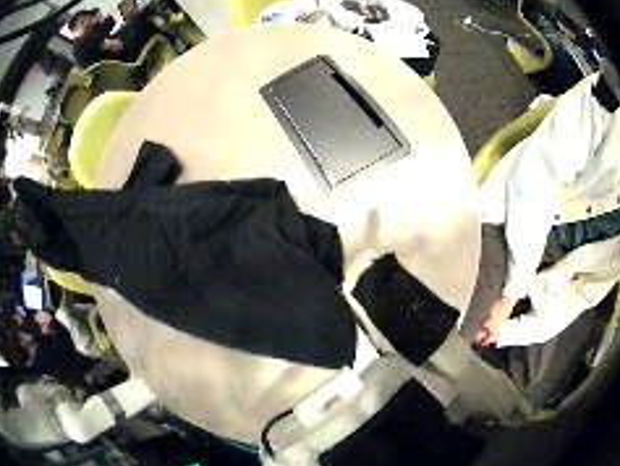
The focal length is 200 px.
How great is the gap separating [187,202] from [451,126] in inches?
16.34

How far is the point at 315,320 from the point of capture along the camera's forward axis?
23.5cm

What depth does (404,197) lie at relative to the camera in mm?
237

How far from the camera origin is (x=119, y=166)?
1.142 feet

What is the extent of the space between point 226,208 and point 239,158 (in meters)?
0.086

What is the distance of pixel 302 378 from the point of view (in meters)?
0.249

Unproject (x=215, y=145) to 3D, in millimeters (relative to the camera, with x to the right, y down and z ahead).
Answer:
(-159, -149, 291)

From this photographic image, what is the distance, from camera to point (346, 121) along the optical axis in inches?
9.93

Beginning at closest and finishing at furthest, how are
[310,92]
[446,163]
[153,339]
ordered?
1. [446,163]
2. [310,92]
3. [153,339]

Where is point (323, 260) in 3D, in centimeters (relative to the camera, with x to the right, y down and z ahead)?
(1.7, 3.4, 24.5)

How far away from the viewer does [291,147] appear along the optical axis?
0.268 m

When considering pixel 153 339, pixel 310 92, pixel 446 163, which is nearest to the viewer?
pixel 446 163

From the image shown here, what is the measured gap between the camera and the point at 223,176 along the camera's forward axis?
0.286 metres

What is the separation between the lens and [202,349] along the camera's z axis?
11.05 inches

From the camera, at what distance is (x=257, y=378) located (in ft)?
0.857

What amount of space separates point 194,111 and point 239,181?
21.5 cm

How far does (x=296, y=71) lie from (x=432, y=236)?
12.87 inches

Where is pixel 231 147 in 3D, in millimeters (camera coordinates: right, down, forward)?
(-126, -138, 285)

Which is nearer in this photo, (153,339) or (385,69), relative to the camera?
(385,69)

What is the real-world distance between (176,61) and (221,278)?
582 millimetres

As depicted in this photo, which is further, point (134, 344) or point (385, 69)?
point (134, 344)

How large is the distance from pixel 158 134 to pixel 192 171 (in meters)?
0.166
